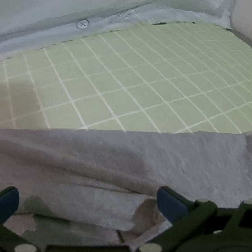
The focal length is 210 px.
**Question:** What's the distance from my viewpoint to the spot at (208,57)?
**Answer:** Approximately 0.412 m

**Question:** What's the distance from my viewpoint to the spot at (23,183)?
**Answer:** Approximately 0.169 m

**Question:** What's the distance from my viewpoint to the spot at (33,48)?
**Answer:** Approximately 0.335 m

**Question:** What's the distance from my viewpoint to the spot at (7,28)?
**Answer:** Approximately 0.278 m

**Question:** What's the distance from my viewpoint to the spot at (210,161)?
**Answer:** Approximately 0.228 m

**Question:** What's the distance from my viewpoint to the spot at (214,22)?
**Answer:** Approximately 0.582 m

